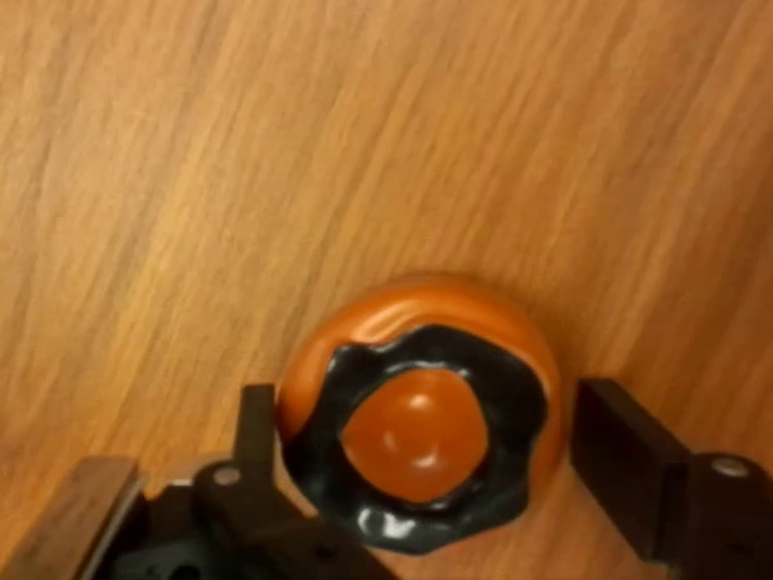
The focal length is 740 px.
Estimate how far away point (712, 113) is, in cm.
15.2
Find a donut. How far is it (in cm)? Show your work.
Position in the image: (416, 434)
Edge pixels: (373, 290), (466, 534)
Size in the image = √((466 − 373)² + (534 − 290)²) = 261 px
Actual size ≈ 5.4 cm
Depth = focal length × actual size ÷ size in the image = 740 × 5.4 ÷ 261 = 15.3 cm
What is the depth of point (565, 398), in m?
0.17
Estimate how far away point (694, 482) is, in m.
0.12
